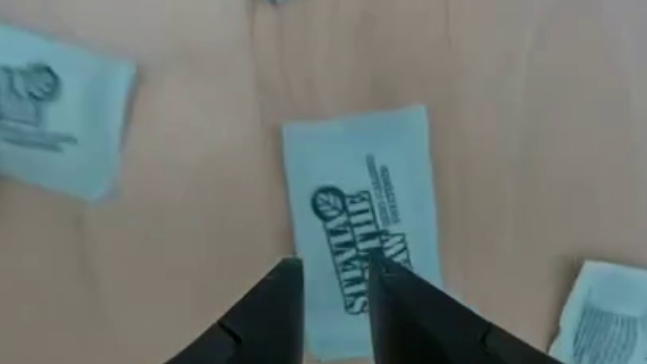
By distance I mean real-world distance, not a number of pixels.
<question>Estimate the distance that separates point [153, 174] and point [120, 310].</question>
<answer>3.7 centimeters.</answer>
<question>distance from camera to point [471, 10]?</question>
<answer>12.1 centimeters.</answer>
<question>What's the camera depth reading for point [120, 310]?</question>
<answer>12.5 centimeters.</answer>
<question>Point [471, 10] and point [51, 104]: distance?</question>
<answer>9.9 centimeters.</answer>
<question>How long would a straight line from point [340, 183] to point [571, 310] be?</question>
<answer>6.8 centimeters.</answer>
